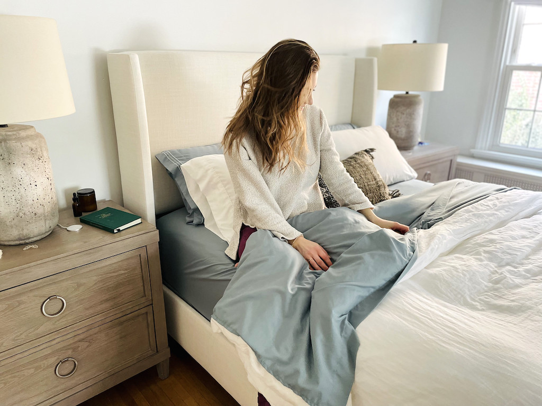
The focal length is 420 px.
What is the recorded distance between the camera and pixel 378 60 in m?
2.87

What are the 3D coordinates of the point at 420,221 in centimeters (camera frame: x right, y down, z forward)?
(58, 7, 162)

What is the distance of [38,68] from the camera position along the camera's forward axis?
1.15m

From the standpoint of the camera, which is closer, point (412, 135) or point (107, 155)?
point (107, 155)

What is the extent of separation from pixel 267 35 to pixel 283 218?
1217 mm

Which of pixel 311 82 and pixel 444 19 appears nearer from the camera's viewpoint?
pixel 311 82

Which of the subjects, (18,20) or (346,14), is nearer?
(18,20)

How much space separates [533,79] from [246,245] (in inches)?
115

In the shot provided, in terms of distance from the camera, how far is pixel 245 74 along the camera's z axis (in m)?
2.09

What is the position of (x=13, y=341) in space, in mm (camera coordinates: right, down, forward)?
(-760, 408, 1237)

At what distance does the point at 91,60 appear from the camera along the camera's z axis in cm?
162

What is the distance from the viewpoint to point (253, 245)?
131cm

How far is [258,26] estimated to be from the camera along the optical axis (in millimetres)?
2150

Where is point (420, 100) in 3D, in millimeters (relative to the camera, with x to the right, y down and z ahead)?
(1021, -700, 2865)

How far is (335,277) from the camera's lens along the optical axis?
1.14 meters

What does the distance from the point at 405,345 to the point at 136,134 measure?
46.3 inches

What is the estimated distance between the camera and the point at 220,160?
1718mm

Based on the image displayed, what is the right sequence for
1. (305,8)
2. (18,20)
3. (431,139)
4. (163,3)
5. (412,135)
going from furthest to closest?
(431,139), (412,135), (305,8), (163,3), (18,20)

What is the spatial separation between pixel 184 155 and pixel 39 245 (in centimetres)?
68

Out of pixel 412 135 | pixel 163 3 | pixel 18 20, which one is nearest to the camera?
pixel 18 20

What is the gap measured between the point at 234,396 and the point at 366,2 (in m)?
2.44

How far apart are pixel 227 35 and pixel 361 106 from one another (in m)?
1.04

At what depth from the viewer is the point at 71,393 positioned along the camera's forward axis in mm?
1398
